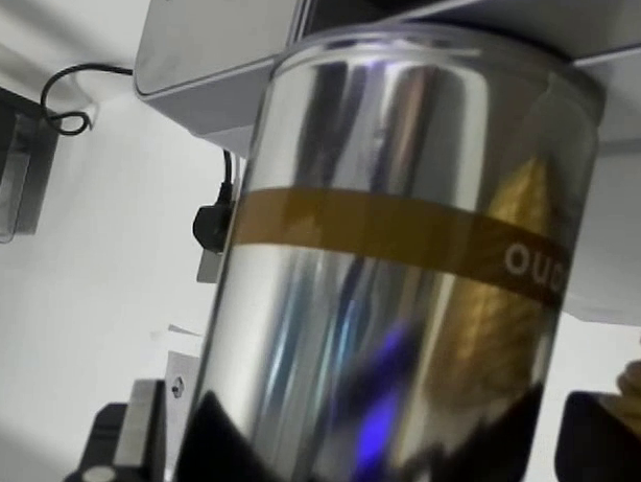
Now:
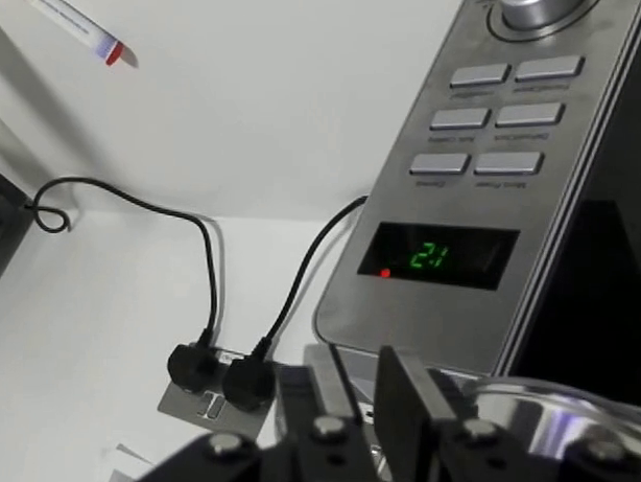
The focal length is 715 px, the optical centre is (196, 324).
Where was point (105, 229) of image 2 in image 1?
[122, 115]
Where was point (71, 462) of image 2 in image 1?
[133, 354]
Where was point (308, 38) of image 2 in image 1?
out of view
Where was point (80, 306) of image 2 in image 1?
[114, 201]
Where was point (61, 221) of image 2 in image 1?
[81, 121]
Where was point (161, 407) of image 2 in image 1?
[199, 277]
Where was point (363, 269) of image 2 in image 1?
out of view
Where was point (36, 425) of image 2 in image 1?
[98, 328]
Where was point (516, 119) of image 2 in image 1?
out of view
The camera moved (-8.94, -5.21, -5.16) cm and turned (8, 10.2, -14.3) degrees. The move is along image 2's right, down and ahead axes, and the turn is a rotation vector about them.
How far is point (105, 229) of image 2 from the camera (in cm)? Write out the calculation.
Same point in image 1: (122, 115)
Lens distortion: small
Without the rotation = (122, 115) rotated by (-8, -10.2, 14.3) degrees = (38, 187)
Parallax in x = 38 - 105 = -67 px
Pixels from centre = 38 - 196 = -158 px
Depth = (focal length * move right - pixels from centre * move ahead) / parallax = (715 * (-8.94) - (-158) * (-5.16)) / (-67) = (-6392.1 - 815.28) / (-67) = -7207.38 / (-67) = 107.6 cm
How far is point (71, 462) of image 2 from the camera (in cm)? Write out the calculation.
Same point in image 1: (133, 354)
Lens distortion: small
Without the rotation = (133, 354) rotated by (-8, -10.2, 14.3) degrees = (-18, 423)
Parallax in x = -18 - 71 = -89 px
Pixels from centre = -18 - 196 = -214 px
Depth = (focal length * move right - pixels from centre * move ahead) / parallax = (715 * (-8.94) - (-214) * (-5.16)) / (-89) = (-6392.1 - 1104.24) / (-89) = -7496.34 / (-89) = 84.2 cm
